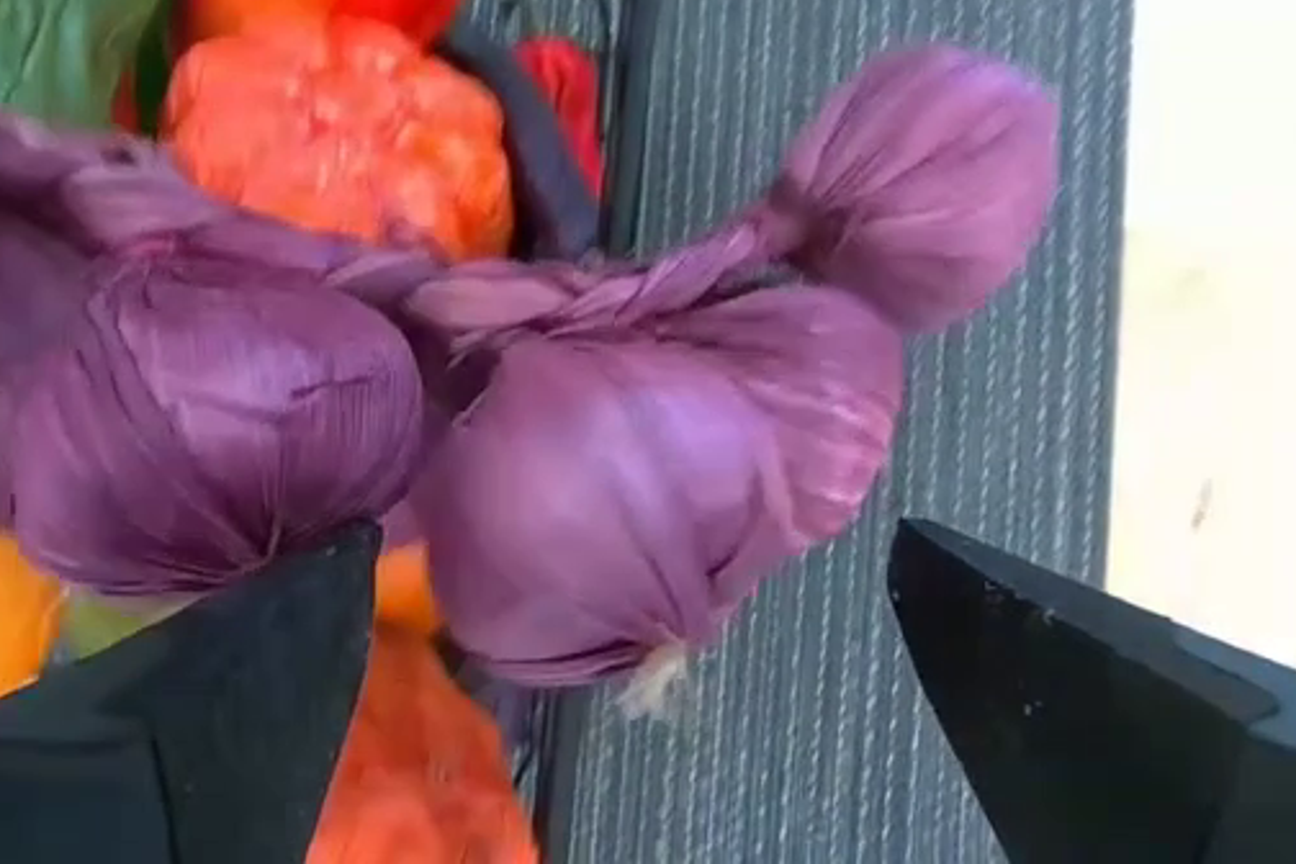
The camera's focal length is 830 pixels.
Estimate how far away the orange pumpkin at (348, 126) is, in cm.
16.2
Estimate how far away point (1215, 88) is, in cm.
24.0
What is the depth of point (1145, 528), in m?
0.238
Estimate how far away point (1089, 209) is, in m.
0.246
